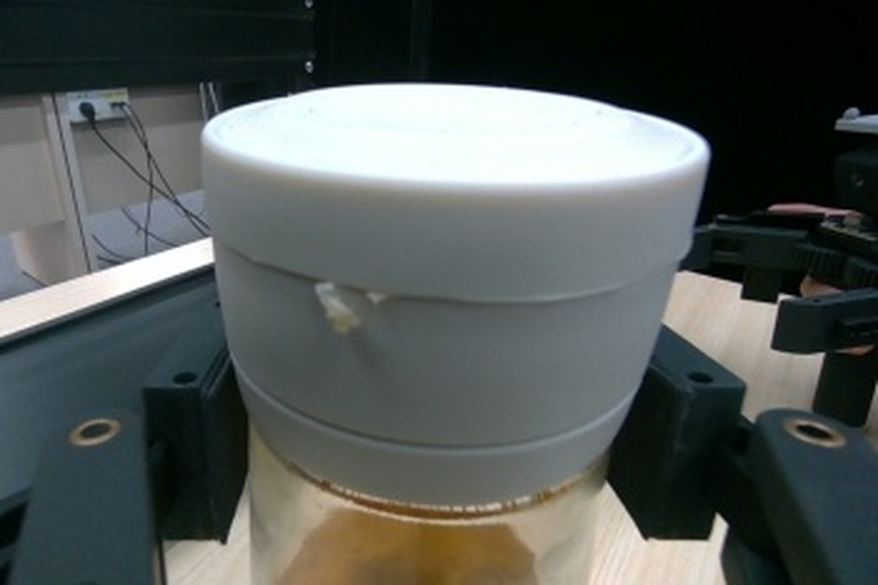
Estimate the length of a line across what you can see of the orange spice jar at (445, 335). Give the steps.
True span ≈ 4.8 cm
Edges: (228, 335), (656, 335)
Span in pixels = 656 - 228 = 428 px
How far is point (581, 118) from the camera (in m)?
0.069
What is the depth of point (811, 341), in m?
0.222
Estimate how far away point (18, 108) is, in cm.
139.9
